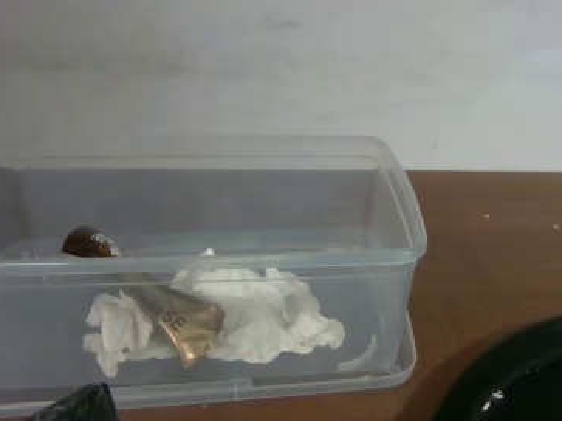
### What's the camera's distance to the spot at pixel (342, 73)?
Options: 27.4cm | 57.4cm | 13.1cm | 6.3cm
57.4cm

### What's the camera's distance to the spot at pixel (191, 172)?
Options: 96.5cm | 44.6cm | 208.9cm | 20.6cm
44.6cm

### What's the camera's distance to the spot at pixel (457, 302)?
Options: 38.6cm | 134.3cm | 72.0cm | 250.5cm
38.6cm

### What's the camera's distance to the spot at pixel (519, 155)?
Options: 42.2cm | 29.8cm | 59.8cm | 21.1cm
59.8cm

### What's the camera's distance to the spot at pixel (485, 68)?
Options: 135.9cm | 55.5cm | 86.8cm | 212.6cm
55.5cm

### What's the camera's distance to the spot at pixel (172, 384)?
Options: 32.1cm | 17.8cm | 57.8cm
32.1cm

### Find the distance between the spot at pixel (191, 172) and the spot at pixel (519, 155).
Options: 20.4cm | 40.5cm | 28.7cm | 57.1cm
40.5cm

